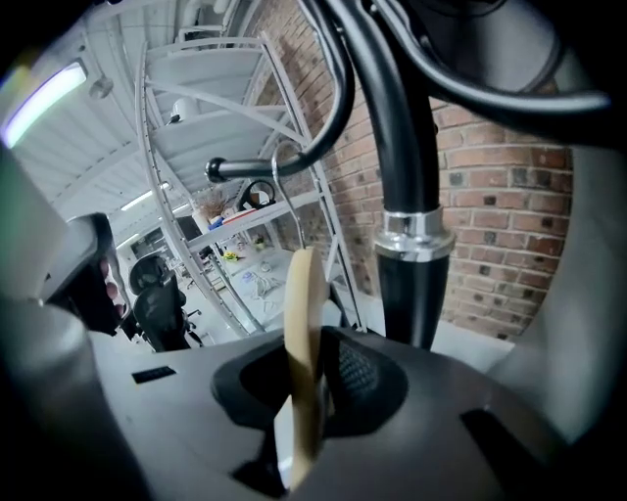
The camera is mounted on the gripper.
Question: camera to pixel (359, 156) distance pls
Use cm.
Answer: Depth: 51.0 centimetres.

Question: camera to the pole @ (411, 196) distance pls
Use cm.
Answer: Depth: 6.1 centimetres.

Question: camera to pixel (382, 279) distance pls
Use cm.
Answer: Depth: 8.9 centimetres.

